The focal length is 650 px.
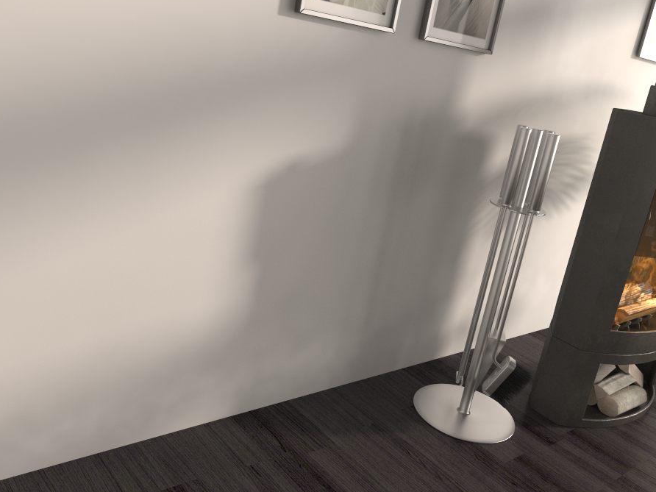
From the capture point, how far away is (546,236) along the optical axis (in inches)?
127

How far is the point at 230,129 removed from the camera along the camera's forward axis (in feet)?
6.13

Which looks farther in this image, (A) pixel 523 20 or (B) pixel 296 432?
(A) pixel 523 20

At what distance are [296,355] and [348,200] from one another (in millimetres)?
594

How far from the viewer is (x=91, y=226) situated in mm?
1712

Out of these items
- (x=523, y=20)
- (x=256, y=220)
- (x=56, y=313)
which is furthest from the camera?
(x=523, y=20)

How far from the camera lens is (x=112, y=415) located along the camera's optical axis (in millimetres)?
1968

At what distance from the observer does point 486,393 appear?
243cm

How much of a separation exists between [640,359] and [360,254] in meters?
1.21

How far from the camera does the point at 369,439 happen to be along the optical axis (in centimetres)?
229

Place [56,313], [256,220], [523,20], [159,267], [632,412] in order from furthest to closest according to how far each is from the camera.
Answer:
[632,412], [523,20], [256,220], [159,267], [56,313]

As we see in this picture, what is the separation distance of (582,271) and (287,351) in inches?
45.4

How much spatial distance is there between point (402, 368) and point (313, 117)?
50.1 inches

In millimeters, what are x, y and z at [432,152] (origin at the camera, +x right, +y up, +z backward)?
(397, 356, -2459)

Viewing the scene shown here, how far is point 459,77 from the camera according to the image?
2.41 meters

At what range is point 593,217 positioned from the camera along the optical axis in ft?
7.92

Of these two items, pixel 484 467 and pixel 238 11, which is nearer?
pixel 238 11

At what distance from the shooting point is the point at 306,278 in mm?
2271

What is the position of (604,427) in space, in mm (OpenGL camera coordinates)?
(1121, -734, -2652)

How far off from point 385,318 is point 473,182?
68 cm

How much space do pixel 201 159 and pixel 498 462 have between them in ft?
4.77

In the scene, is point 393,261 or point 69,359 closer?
point 69,359

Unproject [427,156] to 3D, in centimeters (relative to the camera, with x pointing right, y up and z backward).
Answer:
(38, 34, -245)
